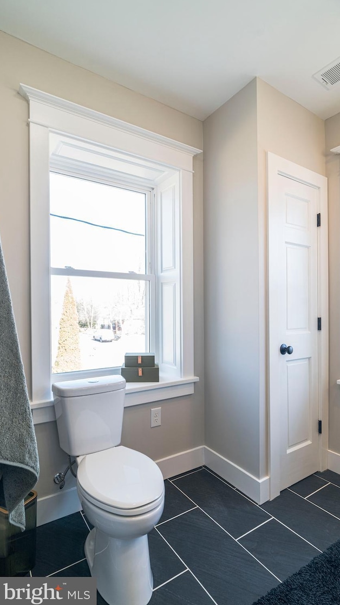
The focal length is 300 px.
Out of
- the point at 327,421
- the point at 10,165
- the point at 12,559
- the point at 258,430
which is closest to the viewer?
the point at 12,559

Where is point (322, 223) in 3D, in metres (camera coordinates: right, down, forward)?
(1.10, -0.57, 2.17)

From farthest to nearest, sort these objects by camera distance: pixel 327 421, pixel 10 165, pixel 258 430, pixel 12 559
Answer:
pixel 327 421, pixel 258 430, pixel 10 165, pixel 12 559

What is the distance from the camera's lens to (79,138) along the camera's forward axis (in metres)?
1.71

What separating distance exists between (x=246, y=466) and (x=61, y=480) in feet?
3.57

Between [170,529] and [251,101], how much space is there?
2484mm

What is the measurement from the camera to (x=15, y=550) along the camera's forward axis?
127cm

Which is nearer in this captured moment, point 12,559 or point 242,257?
point 12,559

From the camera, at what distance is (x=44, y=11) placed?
4.63 feet

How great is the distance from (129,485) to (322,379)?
5.17ft

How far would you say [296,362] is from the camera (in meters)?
2.01

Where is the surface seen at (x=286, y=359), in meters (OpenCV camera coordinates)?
(0.75, 0.37, 1.95)

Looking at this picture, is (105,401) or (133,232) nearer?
(105,401)

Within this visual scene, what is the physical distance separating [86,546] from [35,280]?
1.30 meters

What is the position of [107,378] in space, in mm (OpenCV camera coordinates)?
(-353, 428, 1701)

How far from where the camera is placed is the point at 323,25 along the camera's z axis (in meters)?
1.48

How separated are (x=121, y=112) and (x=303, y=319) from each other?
1787 mm

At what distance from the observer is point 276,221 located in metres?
1.87

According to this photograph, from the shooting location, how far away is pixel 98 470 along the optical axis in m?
1.36

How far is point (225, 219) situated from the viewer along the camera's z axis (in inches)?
80.2

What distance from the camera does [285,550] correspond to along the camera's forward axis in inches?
56.7

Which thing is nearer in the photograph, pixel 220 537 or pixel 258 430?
pixel 220 537

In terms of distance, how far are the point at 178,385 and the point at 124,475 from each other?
83cm
